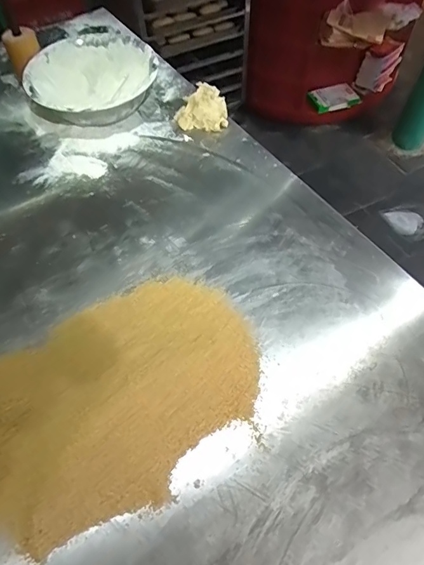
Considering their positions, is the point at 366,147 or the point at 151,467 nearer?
the point at 151,467

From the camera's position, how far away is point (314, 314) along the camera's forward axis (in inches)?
25.14

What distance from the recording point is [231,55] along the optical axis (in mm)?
1888

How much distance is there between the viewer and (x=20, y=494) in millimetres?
495

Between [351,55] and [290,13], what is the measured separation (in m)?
0.450

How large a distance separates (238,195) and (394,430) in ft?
1.554

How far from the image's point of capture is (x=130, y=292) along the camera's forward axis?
668 mm

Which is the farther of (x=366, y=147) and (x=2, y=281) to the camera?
(x=366, y=147)

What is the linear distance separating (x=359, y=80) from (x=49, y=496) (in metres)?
2.331

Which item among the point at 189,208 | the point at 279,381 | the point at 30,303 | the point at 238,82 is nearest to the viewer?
the point at 279,381

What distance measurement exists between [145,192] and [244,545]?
23.93 inches

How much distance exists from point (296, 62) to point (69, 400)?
1966 millimetres

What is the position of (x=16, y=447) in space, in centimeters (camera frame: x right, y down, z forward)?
(-24.9, 21.0, 51.6)

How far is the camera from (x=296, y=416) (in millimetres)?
549

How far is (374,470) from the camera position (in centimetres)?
51.9

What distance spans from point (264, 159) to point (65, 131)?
17.50 inches

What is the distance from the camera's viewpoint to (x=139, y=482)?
49.9 cm

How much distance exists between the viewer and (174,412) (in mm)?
531

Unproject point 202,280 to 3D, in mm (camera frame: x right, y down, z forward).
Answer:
(-17, -4, 677)

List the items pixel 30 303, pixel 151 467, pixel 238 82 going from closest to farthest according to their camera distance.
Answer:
pixel 151 467
pixel 30 303
pixel 238 82

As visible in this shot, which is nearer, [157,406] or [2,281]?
[157,406]

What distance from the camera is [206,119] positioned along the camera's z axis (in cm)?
88.0

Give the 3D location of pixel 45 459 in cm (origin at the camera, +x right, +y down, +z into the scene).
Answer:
(-20.4, 21.7, 49.4)
